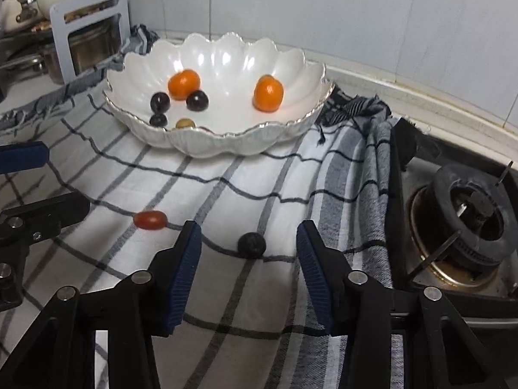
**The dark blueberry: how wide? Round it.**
2cm

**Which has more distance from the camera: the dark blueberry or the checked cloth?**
the checked cloth

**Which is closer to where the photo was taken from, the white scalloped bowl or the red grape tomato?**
the red grape tomato

